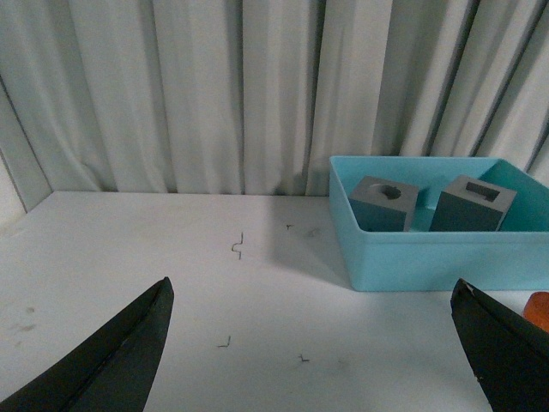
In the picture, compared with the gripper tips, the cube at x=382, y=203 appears higher.
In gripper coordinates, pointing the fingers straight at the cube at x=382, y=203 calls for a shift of 147mm right and 168mm down.
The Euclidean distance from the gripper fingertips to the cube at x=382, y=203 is 418mm.
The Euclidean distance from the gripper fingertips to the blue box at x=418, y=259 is 364mm.
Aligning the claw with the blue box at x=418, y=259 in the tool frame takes 169mm right and 194mm down.
